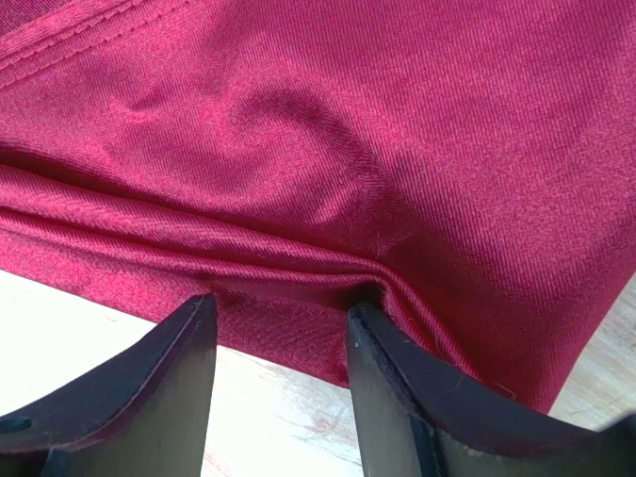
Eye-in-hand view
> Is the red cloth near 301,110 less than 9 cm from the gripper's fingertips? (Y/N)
Y
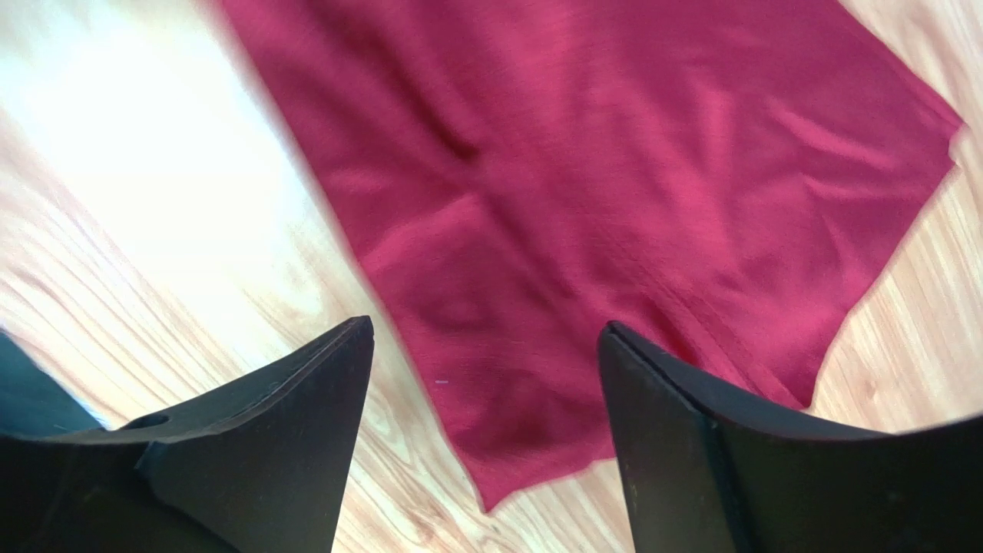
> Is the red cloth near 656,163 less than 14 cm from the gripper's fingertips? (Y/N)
Y
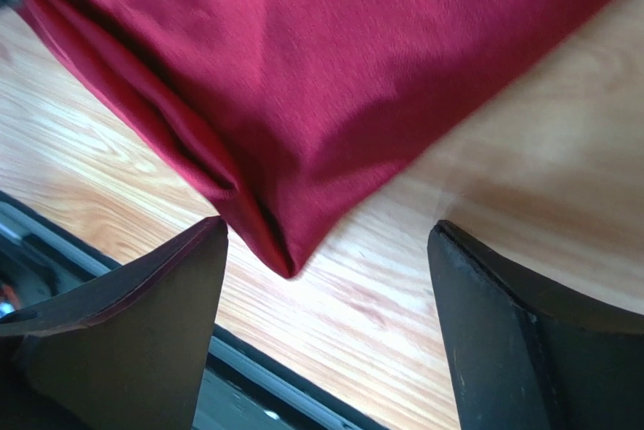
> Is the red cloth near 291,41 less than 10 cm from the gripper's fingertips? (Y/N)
Y
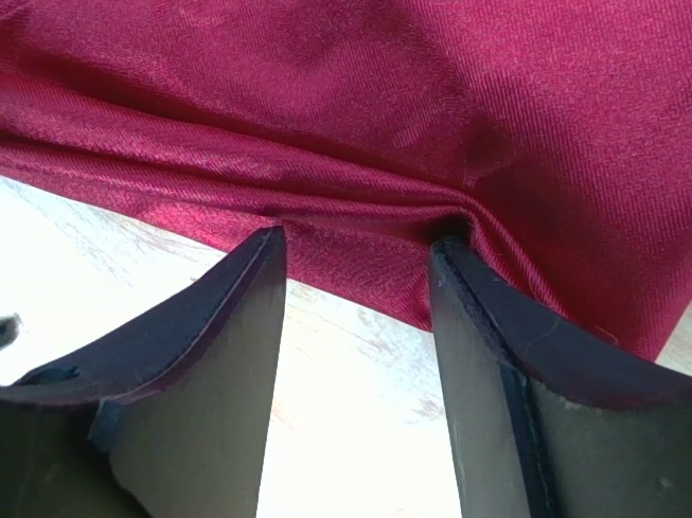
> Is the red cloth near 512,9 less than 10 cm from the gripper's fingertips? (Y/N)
Y
